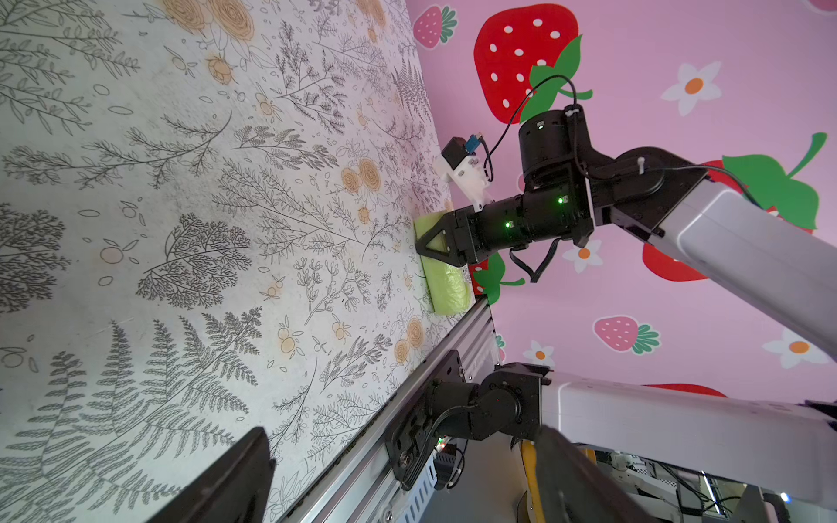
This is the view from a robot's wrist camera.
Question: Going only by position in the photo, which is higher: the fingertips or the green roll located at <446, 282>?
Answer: the green roll located at <446, 282>

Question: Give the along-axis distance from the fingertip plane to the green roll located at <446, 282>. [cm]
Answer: 31.3 centimeters

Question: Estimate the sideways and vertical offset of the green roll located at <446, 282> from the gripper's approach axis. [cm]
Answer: 5.5 centimeters right / 11.9 centimeters down

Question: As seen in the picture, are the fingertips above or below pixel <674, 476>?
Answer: above

